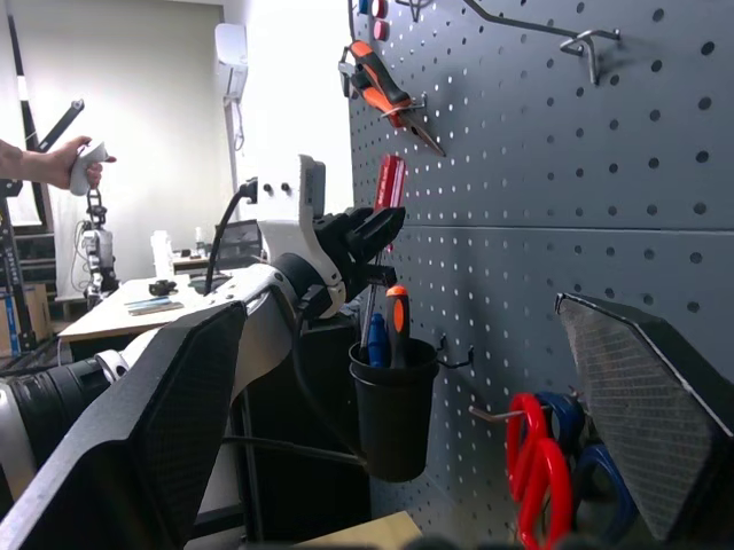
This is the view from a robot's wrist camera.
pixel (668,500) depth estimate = 6.8 cm.
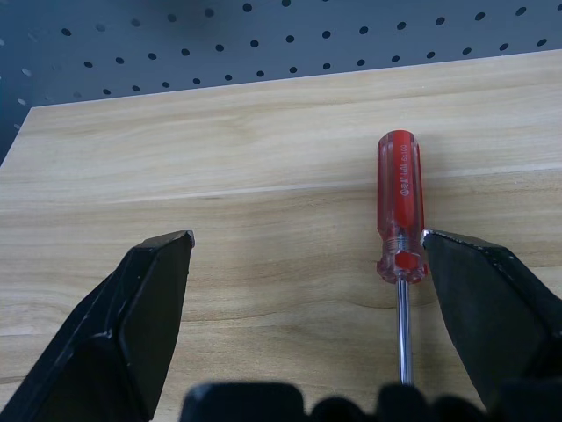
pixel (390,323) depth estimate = 15.3 cm.
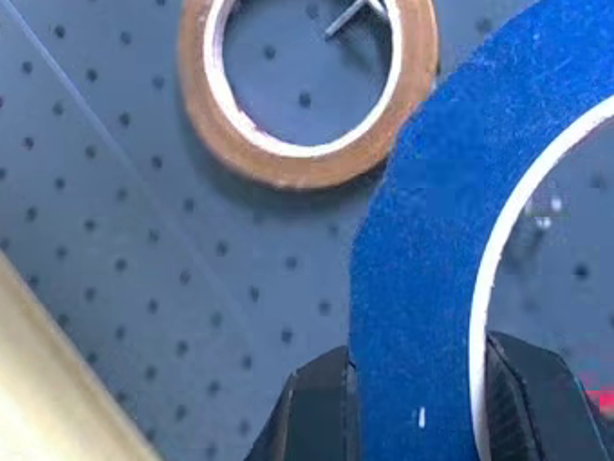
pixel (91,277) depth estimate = 32.4 cm.
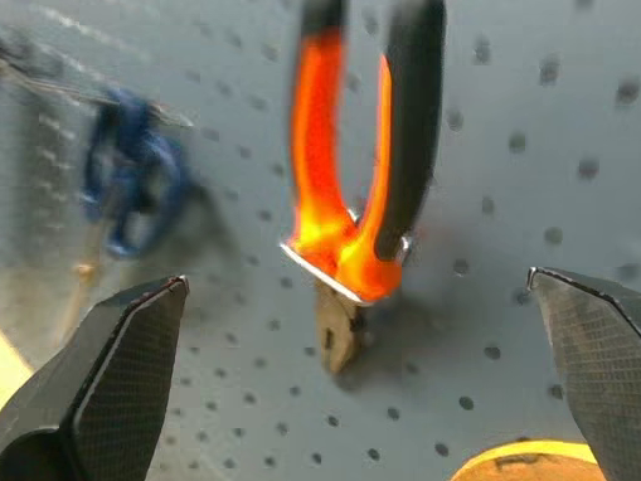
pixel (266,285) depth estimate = 23.9 cm.
